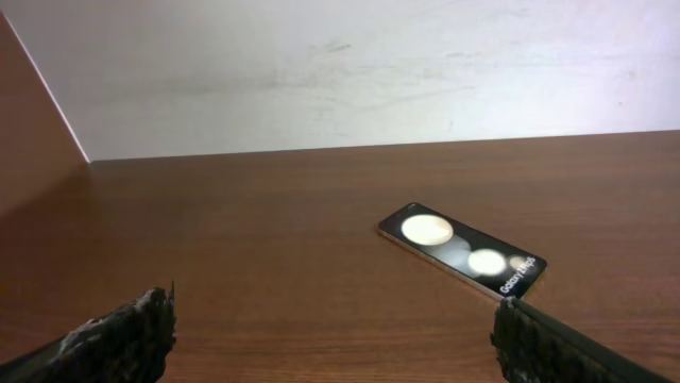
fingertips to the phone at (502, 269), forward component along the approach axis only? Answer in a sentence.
The remaining forward travel before the fingers are even with the phone is 0.196m.
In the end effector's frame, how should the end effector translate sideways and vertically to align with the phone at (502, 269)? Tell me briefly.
Move the gripper 0.157m to the right and 0.142m down.
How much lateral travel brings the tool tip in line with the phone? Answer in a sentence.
The off-center distance of the phone from the gripper centerline is 0.157m to the right.
